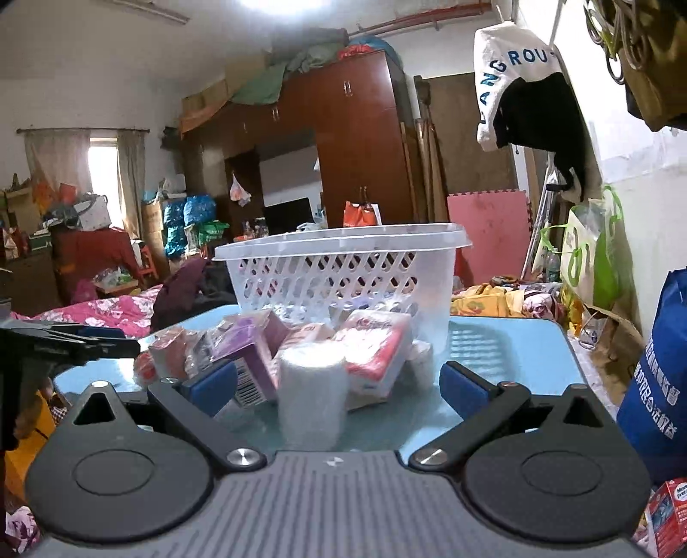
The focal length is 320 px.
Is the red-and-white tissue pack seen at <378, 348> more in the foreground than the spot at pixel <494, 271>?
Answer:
yep
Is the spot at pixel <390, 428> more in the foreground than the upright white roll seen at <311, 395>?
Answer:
nope
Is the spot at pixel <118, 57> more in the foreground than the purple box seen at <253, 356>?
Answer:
nope
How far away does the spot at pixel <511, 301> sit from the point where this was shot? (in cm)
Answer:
about 102.9 cm
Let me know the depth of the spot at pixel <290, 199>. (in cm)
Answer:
about 338.7 cm
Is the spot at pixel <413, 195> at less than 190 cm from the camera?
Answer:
nope
